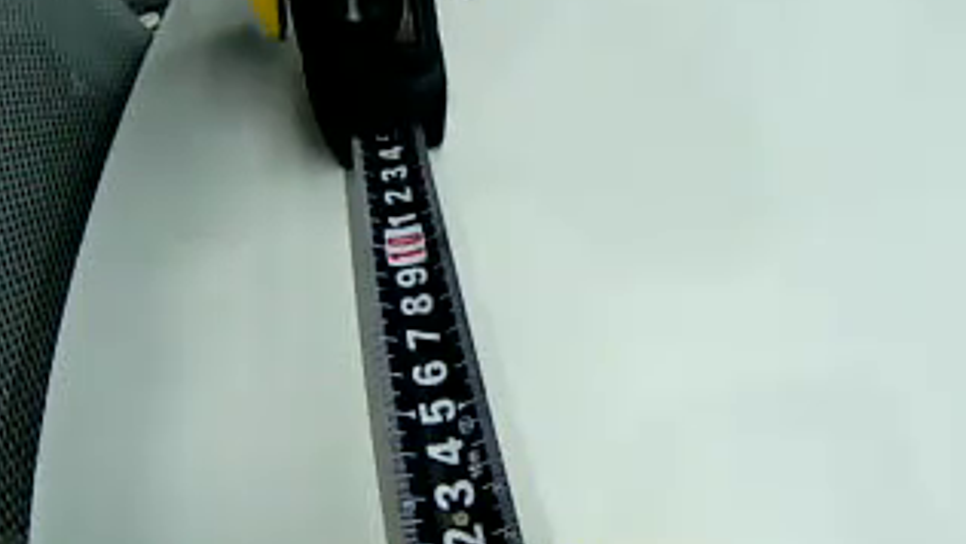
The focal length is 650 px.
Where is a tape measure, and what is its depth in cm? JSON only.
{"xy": [460, 542], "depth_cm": 12.3}
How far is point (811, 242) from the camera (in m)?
0.173
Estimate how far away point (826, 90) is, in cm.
21.9
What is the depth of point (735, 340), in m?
0.156
